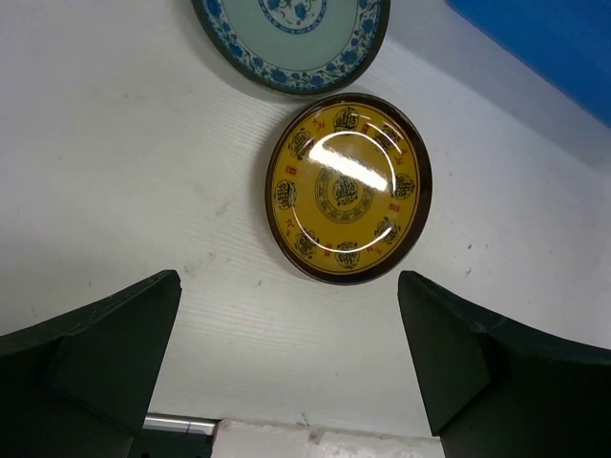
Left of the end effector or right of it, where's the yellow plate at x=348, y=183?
right
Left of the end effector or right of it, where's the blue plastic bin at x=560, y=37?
right
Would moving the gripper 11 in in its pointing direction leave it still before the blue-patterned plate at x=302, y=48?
no
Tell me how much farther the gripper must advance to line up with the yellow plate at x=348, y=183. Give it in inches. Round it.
6 in
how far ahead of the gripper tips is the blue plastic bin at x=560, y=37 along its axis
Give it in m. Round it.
0.22 m
